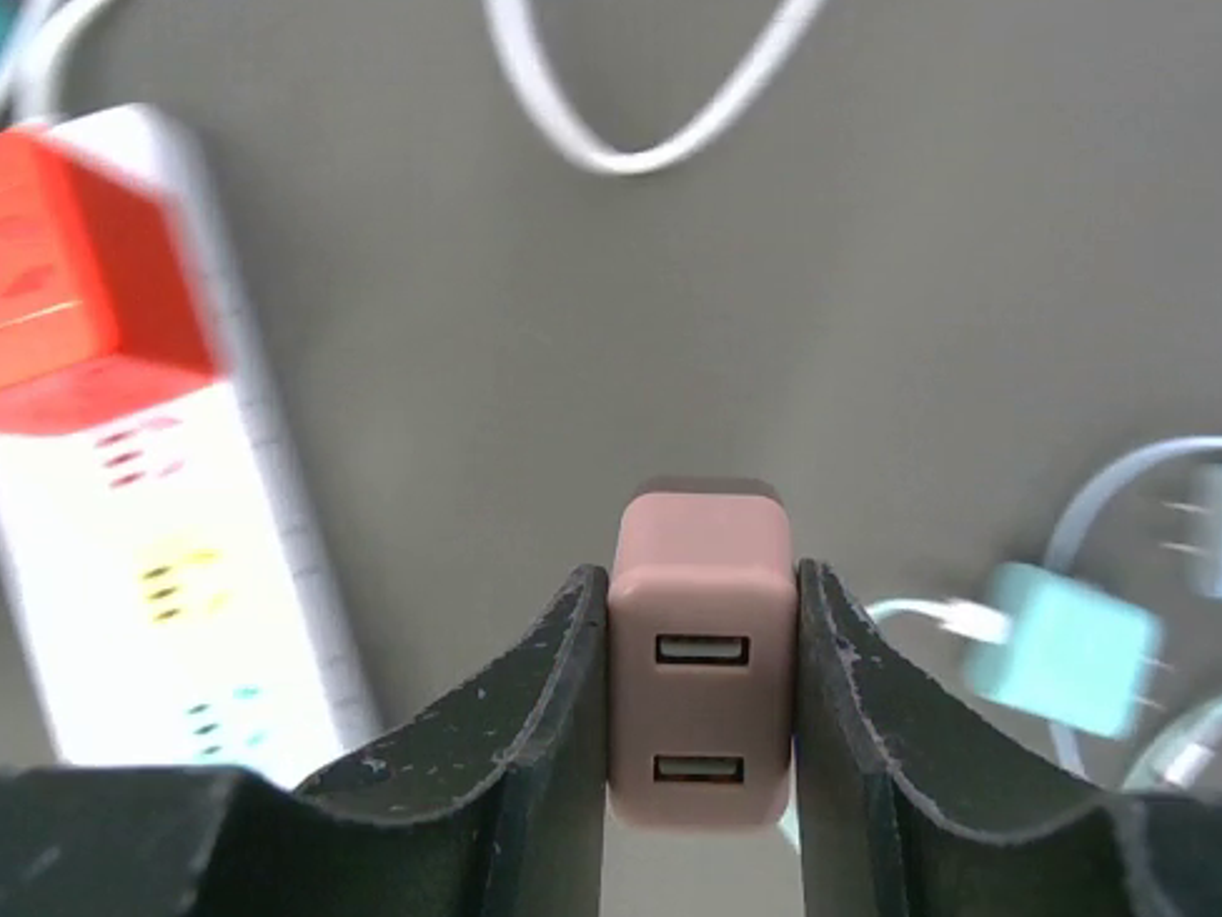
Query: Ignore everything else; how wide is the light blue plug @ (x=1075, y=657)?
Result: 4 cm
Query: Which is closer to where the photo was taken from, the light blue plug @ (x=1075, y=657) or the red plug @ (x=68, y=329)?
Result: The red plug
